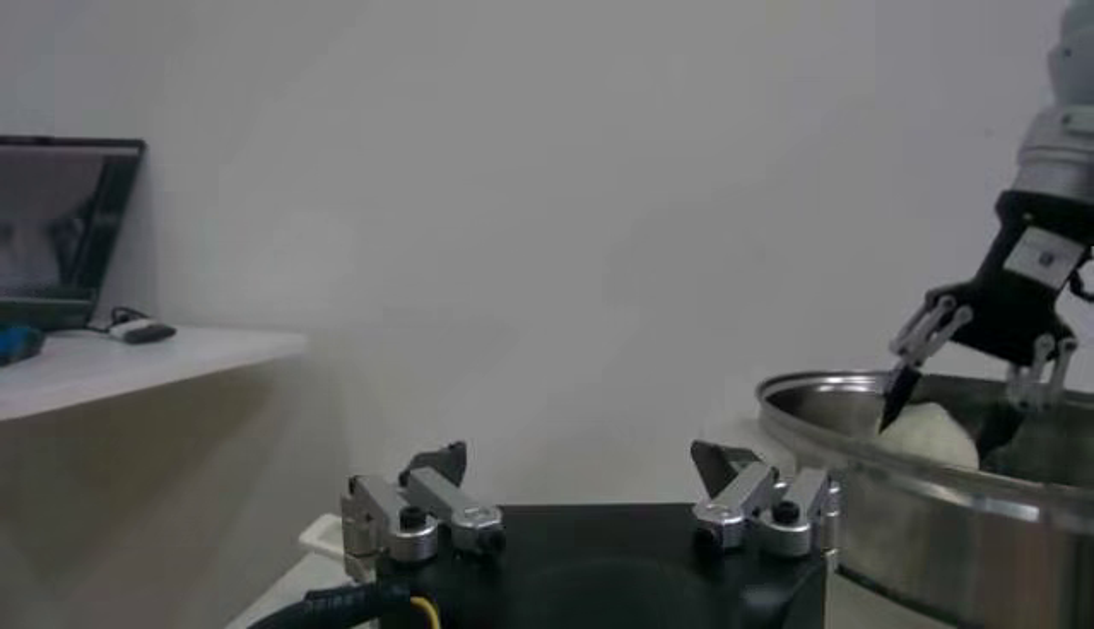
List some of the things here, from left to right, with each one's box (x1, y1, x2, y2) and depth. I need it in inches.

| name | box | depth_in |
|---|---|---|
| blue object | [0, 326, 44, 366] | 17.3 |
| black laptop | [0, 135, 145, 332] | 26.3 |
| stainless steel pot | [757, 373, 1094, 629] | 10.1 |

